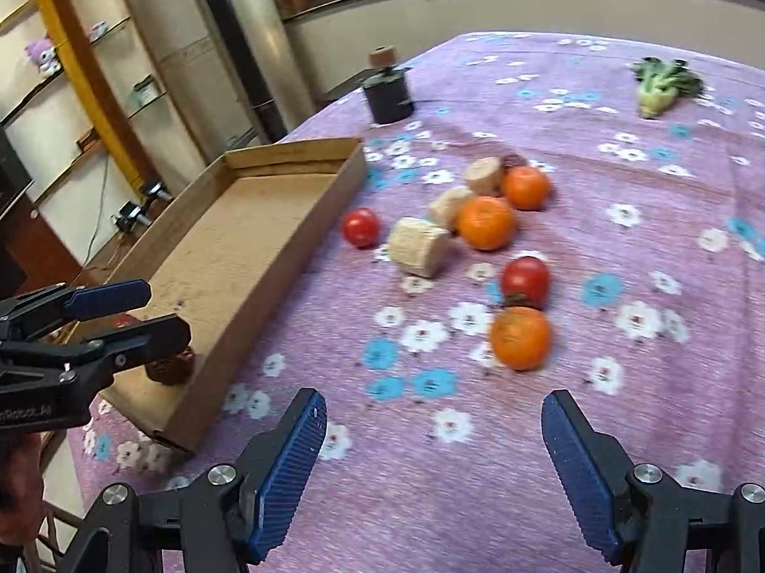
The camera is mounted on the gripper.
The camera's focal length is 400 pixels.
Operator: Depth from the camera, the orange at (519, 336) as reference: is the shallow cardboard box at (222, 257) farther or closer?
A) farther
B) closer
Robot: A) farther
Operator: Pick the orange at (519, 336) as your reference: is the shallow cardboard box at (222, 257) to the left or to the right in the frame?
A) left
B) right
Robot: A) left
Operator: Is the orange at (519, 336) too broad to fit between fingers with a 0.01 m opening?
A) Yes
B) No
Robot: A) Yes
